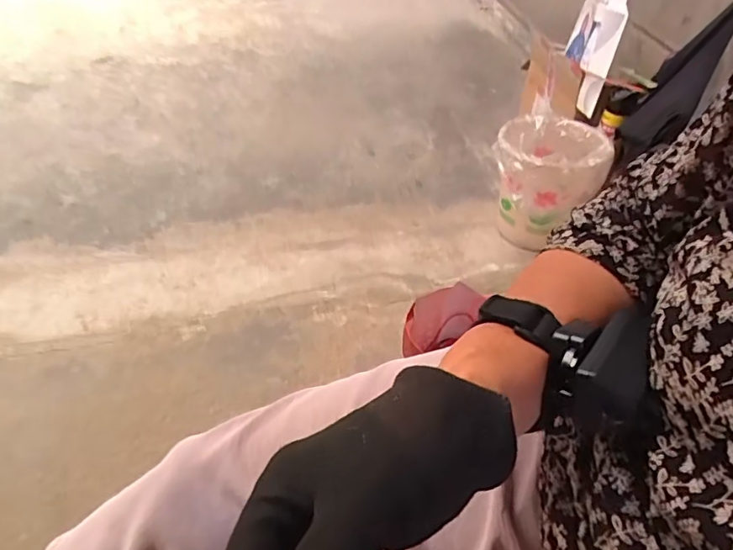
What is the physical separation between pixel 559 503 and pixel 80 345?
926mm

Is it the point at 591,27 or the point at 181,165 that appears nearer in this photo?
the point at 591,27

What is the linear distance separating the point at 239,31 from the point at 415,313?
4.851 feet

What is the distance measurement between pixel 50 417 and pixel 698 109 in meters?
1.19

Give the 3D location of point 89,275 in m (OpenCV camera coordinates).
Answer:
(-0.575, 0.001, 1.125)

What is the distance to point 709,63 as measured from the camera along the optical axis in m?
0.94

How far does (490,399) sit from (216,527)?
28.0cm

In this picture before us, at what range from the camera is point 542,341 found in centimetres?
28.6

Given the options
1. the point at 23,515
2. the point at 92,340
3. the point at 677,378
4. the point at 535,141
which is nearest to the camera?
the point at 677,378

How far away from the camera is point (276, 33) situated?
5.871 feet

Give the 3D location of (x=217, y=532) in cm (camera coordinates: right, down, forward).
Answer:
(-11.4, 19.8, 41.6)

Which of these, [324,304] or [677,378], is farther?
[324,304]

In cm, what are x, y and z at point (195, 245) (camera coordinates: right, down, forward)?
(-38.2, -6.5, 121.1)

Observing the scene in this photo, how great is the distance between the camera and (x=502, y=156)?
1.05 m

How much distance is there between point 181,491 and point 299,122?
1303 mm

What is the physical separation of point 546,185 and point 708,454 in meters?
0.87

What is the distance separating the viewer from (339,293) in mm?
1094

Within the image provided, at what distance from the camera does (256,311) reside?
1046mm

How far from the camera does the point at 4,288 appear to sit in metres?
1.10

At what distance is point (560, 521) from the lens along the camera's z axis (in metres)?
0.30

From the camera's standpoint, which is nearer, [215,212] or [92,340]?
[92,340]

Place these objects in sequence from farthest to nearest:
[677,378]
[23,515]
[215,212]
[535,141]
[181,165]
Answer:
[181,165]
[215,212]
[535,141]
[23,515]
[677,378]

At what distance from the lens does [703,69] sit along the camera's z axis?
948 mm
